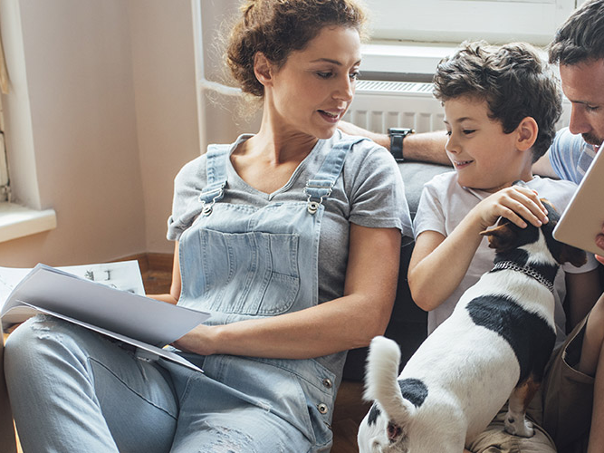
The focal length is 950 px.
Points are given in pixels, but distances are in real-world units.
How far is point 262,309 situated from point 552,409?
47 cm

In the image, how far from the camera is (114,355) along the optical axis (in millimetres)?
1337

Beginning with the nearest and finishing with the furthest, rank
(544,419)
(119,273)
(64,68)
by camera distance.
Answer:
(544,419)
(119,273)
(64,68)

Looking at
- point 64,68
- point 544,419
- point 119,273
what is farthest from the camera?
point 64,68

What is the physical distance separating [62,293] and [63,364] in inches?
4.2

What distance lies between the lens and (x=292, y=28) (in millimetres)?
1514

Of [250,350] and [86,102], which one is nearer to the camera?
[250,350]

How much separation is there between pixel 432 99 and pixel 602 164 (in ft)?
4.09

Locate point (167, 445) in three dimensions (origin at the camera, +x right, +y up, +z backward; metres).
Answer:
(-0.19, -0.31, -1.37)

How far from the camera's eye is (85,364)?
4.14 ft

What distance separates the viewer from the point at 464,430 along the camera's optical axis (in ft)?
3.69

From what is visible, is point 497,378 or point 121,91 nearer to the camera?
point 497,378

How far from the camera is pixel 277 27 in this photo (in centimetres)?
152

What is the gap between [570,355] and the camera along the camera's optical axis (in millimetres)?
1324

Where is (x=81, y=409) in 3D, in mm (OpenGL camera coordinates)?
(-266, -222, -1193)

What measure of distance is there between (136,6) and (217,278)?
4.37 feet

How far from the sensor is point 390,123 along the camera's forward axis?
2.33m

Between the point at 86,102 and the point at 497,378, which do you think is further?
the point at 86,102

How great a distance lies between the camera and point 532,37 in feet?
7.87

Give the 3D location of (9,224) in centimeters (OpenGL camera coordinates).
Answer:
(-72, 1, -247)

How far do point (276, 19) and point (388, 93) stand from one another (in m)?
0.80

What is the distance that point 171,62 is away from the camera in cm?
266

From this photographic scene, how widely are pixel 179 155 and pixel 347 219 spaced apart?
1.33m
